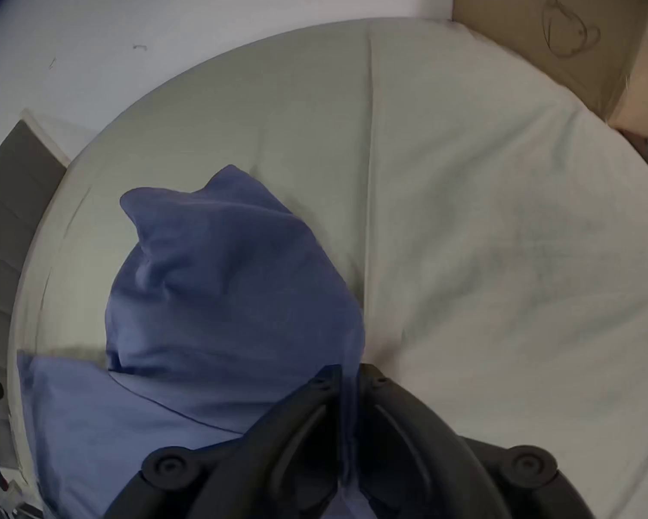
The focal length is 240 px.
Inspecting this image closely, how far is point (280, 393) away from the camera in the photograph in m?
0.114

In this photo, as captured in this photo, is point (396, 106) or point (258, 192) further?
point (396, 106)

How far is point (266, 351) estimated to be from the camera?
127 millimetres

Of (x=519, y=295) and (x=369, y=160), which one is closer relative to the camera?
(x=519, y=295)

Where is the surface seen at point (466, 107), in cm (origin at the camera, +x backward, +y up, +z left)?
(-18.5, 15.3, -13.7)

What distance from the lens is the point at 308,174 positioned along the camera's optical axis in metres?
0.178

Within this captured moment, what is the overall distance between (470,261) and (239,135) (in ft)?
0.800

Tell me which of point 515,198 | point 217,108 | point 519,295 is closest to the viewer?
point 519,295

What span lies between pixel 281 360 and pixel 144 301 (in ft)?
0.398

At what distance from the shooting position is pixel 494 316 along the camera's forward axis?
0.349ft

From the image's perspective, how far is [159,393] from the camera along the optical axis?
124 millimetres

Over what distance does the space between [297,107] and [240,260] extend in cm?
18.4

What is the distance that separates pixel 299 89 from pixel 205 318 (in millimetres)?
274

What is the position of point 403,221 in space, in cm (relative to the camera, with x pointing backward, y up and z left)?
(-14.3, 2.3, -4.8)

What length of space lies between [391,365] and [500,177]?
153mm

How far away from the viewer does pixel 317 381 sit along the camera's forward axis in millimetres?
90

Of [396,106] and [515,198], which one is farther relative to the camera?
[396,106]

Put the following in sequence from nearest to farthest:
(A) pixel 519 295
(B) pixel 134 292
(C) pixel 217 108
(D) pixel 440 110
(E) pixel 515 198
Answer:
1. (A) pixel 519 295
2. (E) pixel 515 198
3. (B) pixel 134 292
4. (D) pixel 440 110
5. (C) pixel 217 108

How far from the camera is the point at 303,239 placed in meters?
0.146

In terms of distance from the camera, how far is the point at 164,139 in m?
0.293

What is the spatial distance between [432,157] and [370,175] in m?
0.052

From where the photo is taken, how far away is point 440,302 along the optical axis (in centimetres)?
11.7

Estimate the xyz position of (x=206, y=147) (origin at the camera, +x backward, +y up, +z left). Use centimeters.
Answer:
(-23.8, 12.5, 13.4)
